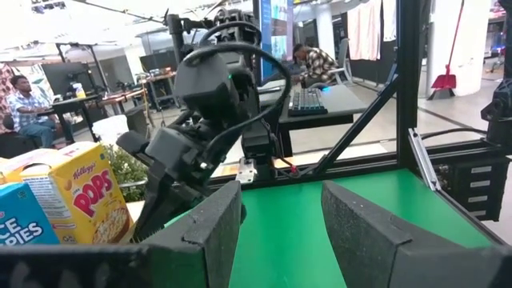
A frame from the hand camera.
[INFO] the blue cereal box at [26, 227] left-right relation to gripper: Left
[INFO] the blue cereal box at [26, 227] axial distance ahead of gripper: 3.3 in
